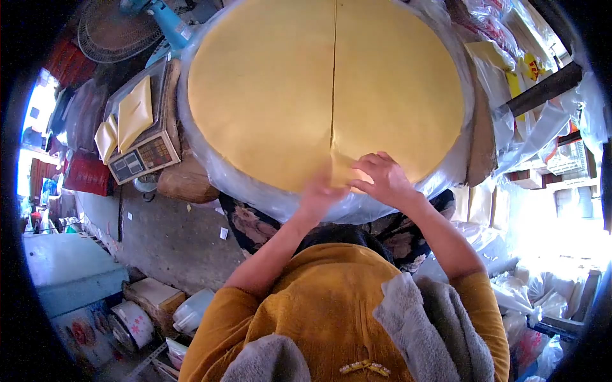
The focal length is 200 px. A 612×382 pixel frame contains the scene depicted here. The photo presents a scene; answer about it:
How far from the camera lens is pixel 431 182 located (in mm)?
430

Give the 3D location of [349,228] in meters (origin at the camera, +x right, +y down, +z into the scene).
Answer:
(0.080, 0.106, 0.492)

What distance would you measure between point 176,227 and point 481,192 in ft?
4.794

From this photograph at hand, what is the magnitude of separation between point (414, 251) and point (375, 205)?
180 mm

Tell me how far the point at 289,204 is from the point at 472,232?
0.801 meters

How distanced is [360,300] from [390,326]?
75mm

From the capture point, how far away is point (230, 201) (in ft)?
1.543

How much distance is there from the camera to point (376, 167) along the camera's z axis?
33.2 centimetres

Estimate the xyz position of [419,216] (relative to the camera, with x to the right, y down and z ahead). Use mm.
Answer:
(175, 50, 305)

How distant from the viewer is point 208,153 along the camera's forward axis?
0.405 meters

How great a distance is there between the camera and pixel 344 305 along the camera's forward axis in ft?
0.789

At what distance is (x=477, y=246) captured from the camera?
2.233 ft

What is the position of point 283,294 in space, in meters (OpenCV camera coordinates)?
(-0.050, 0.155, 0.250)

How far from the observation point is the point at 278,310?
0.220m

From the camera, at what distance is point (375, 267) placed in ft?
1.080

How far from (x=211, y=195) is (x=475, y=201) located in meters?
0.934

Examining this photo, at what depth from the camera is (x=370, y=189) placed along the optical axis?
34.7 cm
